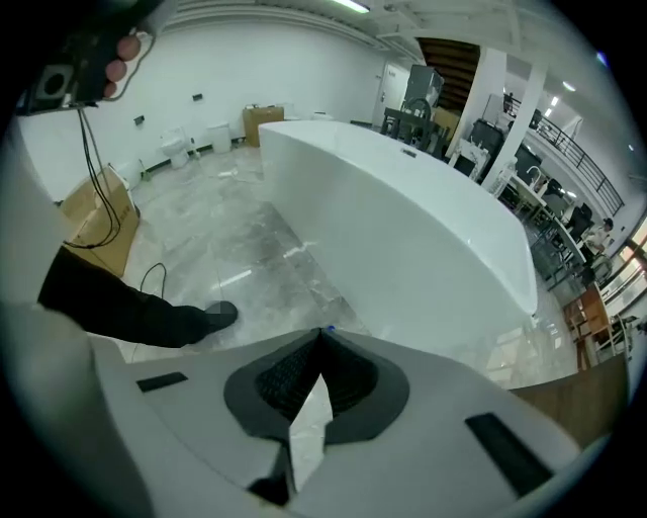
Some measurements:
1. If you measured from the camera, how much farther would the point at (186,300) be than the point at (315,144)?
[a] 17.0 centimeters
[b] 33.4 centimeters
[a]
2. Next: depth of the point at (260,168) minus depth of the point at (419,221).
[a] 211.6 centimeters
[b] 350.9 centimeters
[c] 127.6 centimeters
[c]
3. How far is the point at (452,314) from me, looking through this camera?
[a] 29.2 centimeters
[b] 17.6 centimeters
[a]
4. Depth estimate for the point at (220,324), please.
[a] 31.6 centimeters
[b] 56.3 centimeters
[b]
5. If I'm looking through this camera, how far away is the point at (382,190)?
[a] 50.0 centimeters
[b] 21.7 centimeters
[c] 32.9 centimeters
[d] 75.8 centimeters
[c]
